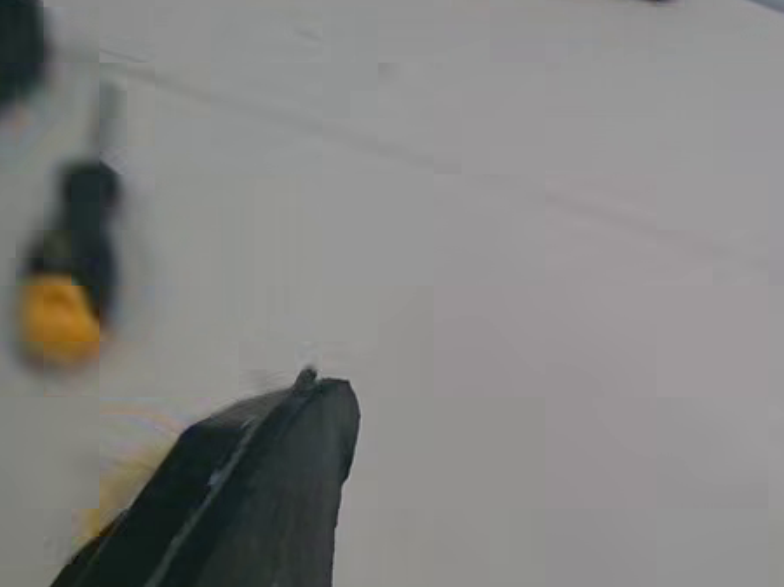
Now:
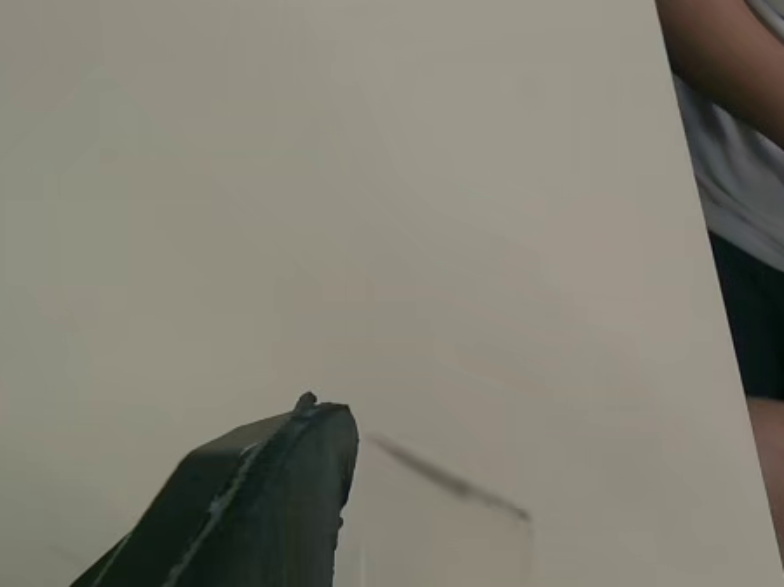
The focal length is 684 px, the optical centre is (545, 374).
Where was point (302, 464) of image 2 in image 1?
on the gripper
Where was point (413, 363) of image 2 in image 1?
out of view
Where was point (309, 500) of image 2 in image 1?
on the gripper
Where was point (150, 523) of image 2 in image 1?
on the gripper
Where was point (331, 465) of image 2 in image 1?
on the gripper
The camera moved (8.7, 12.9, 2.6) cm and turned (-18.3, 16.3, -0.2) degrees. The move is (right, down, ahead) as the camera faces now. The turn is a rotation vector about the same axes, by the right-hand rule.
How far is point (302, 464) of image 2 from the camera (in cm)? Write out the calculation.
In image 1: it moves with the camera, so can't triangulate
Depth by eye ≈ 8.1 cm
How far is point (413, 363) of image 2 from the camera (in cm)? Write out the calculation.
In image 1: out of view, so can't triangulate
Depth by eye ≈ 16.3 cm
